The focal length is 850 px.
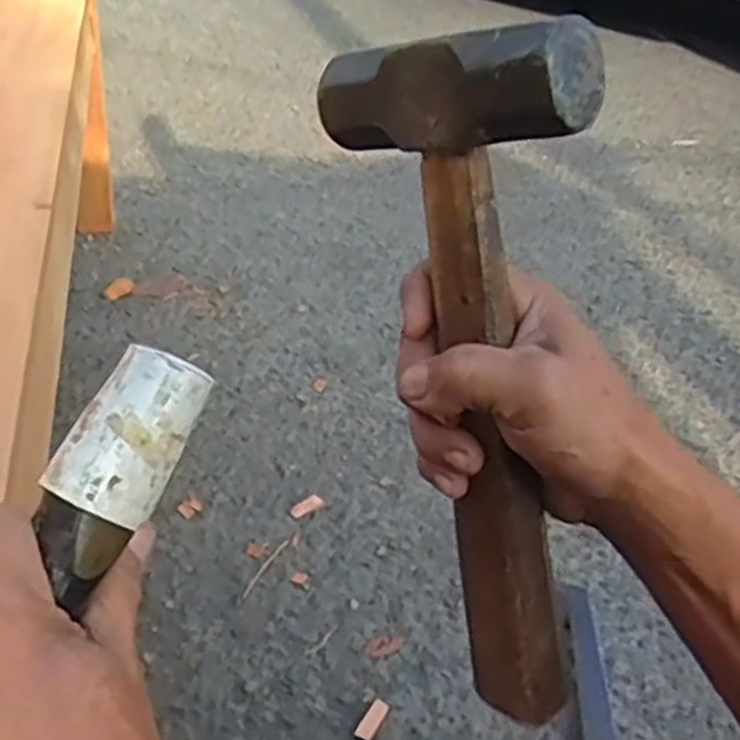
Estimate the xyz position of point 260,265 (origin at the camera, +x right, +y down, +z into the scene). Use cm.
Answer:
(-19.8, -19.0, 153.1)

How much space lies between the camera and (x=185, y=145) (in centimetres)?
204.6

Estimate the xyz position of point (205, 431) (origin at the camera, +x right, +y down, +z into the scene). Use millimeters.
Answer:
(-219, 81, 1143)

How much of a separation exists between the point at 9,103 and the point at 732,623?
78.9 cm

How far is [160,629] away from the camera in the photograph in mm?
904

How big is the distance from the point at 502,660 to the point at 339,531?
2.139 feet

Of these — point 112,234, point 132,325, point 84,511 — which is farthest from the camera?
point 112,234

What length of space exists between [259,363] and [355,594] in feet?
1.464

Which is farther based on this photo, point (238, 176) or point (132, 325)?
point (238, 176)

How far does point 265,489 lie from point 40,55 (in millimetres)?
578

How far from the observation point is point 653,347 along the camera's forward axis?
146.1 centimetres

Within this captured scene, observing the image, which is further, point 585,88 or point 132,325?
point 132,325

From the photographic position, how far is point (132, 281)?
1434 mm

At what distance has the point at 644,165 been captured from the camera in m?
2.125

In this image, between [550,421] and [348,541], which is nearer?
[550,421]

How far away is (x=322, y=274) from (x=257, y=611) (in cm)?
72.2

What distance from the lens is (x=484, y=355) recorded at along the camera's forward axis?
0.324 metres

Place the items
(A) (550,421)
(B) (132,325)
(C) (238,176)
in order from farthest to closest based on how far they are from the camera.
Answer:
(C) (238,176)
(B) (132,325)
(A) (550,421)

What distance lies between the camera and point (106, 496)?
27.0 centimetres

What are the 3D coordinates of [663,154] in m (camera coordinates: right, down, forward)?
(0.781, -0.574, 2.225)

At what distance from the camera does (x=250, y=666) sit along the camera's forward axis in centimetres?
88.1

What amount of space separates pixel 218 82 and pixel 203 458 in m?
1.666

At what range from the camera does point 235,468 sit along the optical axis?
1108 mm
